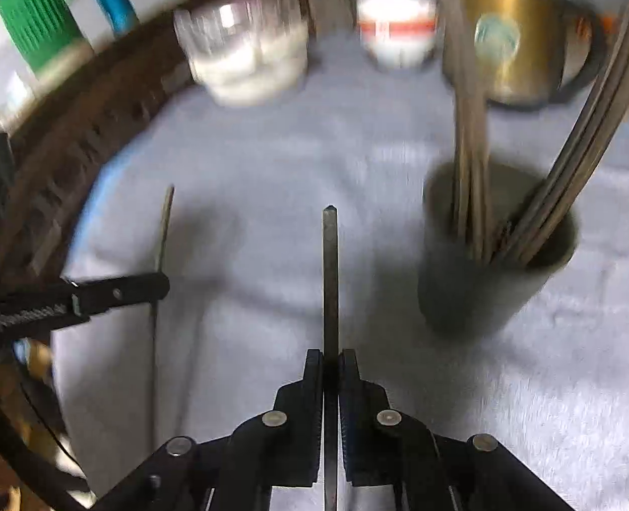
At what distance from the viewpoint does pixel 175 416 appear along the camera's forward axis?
21.4cm

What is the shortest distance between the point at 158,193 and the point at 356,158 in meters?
0.26

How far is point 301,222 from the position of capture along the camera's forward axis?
28.5 cm

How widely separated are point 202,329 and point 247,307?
46mm

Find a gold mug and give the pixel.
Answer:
(513,26)

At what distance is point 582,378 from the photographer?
0.15m

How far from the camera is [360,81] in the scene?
1.347ft

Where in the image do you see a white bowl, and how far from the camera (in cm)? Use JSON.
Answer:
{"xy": [397, 43], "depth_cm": 34.7}

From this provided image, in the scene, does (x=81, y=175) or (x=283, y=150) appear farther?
(x=81, y=175)

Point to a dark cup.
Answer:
(488, 273)

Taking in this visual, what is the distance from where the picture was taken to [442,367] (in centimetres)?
19.0

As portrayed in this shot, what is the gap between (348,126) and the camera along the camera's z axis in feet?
1.15

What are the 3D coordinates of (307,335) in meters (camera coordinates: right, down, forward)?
(-0.005, 0.060, 0.225)

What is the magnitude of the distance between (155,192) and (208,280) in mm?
190

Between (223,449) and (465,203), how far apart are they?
0.525 feet

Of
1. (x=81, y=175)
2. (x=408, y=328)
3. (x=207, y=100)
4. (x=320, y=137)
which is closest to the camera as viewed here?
(x=408, y=328)

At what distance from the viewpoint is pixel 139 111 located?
1.503 ft

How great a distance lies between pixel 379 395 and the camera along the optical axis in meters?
0.09

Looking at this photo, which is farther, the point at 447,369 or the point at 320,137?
the point at 320,137

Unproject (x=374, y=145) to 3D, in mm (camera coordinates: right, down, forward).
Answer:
(64, -121, 321)
